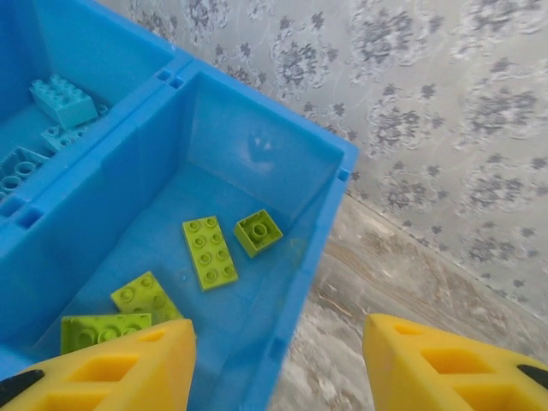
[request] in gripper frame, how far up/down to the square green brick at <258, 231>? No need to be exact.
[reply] Down by 3 in
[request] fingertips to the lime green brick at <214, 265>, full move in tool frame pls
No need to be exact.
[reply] Left by 2 in; down by 4 in; forward by 7 in
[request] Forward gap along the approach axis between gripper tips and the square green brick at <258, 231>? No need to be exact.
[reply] 8 in
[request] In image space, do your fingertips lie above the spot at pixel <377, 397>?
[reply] Yes
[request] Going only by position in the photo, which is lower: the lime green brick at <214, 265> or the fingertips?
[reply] The fingertips
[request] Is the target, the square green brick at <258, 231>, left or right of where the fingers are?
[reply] Left
